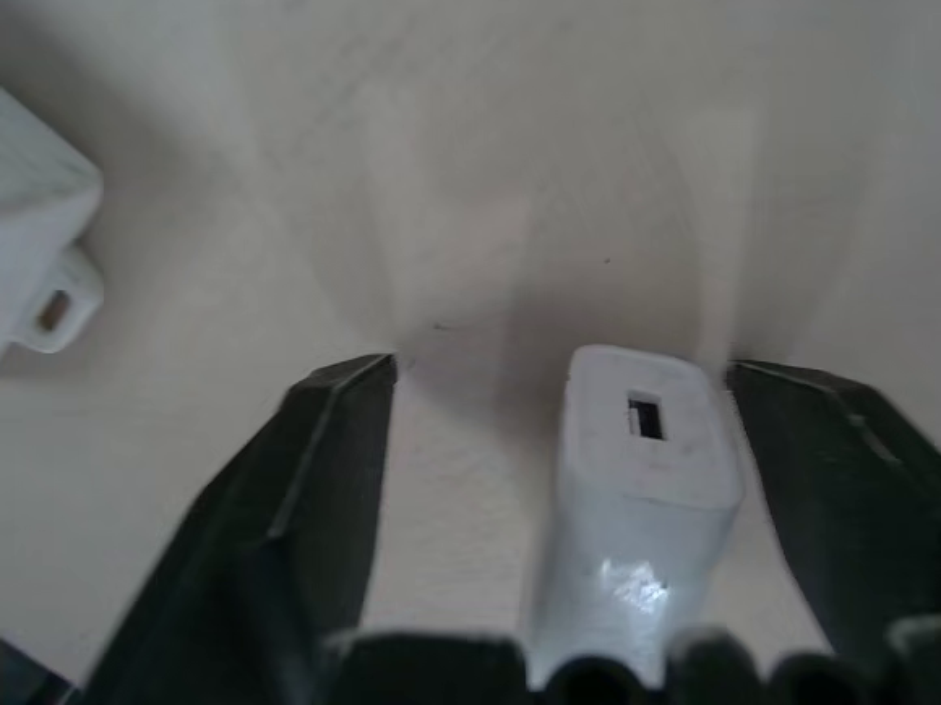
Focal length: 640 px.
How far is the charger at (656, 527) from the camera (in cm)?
8.1
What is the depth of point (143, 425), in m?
0.123
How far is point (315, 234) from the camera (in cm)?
10.2
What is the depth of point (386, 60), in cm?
8.8
